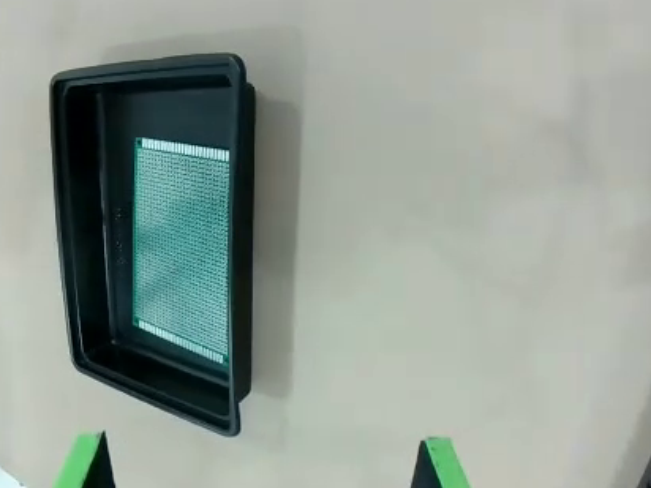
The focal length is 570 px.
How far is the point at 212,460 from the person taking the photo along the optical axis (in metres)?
0.34

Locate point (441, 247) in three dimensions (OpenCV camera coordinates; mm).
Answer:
(51, 1, 244)

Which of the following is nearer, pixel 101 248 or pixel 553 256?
pixel 553 256

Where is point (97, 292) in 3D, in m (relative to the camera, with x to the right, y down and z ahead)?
(-0.145, 0.030, 0.339)

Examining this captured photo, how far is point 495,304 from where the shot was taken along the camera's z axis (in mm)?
237

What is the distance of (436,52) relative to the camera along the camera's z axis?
0.746ft

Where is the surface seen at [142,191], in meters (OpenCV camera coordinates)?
(-0.106, -0.032, 0.317)

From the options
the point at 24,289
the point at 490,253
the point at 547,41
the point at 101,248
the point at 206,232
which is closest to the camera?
the point at 547,41

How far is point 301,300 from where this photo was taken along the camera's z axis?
283 mm

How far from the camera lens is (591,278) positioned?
0.707 ft

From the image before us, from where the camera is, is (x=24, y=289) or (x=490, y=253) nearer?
(x=490, y=253)

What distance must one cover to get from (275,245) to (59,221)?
13.7 centimetres

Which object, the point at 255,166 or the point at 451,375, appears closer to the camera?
the point at 451,375

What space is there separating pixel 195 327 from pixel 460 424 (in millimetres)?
158

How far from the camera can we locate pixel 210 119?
0.931 feet

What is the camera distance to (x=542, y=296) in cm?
22.7

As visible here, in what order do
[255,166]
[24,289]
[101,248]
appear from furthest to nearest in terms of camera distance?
[24,289]
[101,248]
[255,166]

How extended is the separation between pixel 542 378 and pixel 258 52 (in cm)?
20.1

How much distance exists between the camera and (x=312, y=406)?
292 millimetres

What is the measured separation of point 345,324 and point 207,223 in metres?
0.09

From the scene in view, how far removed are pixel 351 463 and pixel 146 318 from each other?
154 mm

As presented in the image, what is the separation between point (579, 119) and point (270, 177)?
0.15 m

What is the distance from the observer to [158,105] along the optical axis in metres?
0.30
